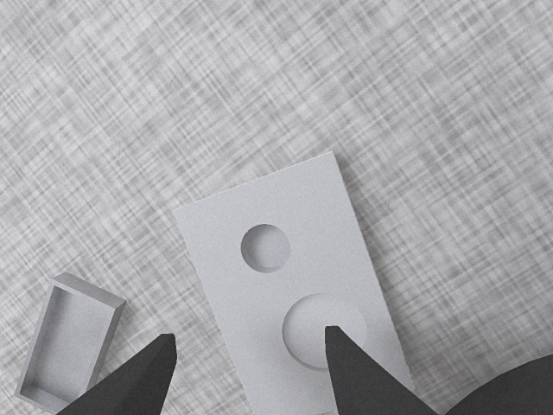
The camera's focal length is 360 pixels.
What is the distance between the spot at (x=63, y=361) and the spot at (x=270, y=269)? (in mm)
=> 131
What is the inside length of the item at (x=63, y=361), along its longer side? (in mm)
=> 69
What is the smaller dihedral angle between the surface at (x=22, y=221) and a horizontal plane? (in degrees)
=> 0
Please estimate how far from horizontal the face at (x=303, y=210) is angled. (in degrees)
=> 0
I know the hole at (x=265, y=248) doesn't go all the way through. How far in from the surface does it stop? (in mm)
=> 9
